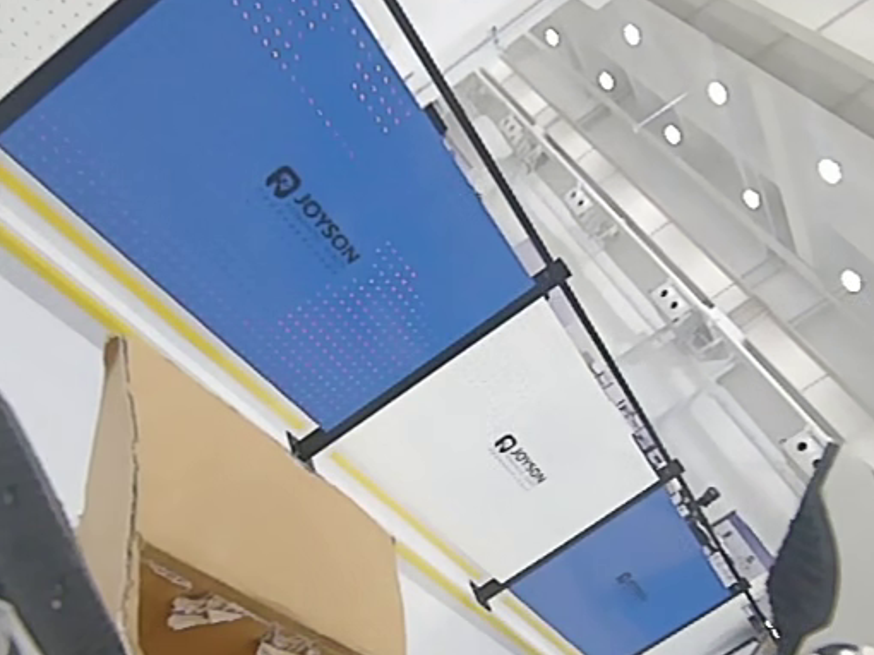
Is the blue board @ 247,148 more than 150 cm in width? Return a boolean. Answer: false
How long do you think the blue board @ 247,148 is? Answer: 140 cm.
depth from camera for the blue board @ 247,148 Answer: Close to 223 cm.
